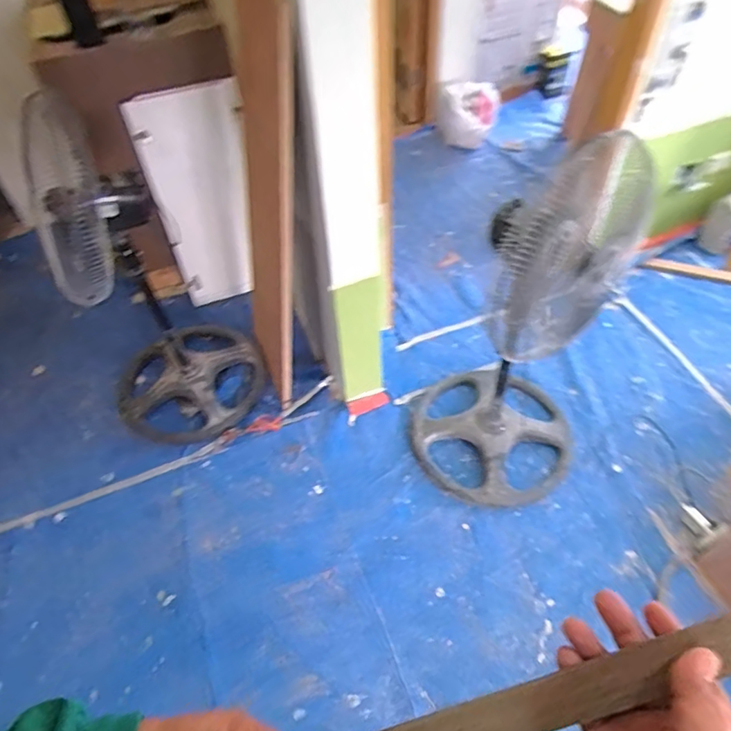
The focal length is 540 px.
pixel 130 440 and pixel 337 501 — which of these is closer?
pixel 337 501

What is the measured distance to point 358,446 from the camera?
5.537 feet

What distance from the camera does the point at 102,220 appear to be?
1333 mm

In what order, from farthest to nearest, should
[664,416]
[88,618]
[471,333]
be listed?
[471,333], [664,416], [88,618]

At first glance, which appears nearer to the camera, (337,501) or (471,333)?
(337,501)

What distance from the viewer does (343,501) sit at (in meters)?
1.571

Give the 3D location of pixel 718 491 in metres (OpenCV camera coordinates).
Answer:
(0.978, 0.350, 1.507)

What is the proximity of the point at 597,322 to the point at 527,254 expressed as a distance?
1.023 metres

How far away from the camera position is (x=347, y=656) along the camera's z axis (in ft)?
4.365

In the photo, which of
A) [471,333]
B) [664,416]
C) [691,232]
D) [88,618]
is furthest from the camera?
[691,232]

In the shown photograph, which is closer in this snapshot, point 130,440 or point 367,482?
point 367,482

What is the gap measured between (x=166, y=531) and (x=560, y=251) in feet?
4.148

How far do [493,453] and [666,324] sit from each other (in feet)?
3.082

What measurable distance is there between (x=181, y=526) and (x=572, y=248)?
49.34 inches

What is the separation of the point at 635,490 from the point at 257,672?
111.8cm

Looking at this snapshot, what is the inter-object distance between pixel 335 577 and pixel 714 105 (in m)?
2.034

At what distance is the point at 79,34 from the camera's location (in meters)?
1.610

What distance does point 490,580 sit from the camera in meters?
1.407

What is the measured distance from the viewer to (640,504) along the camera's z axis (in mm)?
1516

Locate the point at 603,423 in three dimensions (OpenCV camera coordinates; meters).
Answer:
(0.742, 0.183, 1.700)

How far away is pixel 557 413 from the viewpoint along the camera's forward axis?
5.629 feet

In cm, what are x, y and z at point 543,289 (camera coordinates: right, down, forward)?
(37.3, -15.9, 114.0)

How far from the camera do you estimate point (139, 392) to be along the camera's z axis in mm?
1905
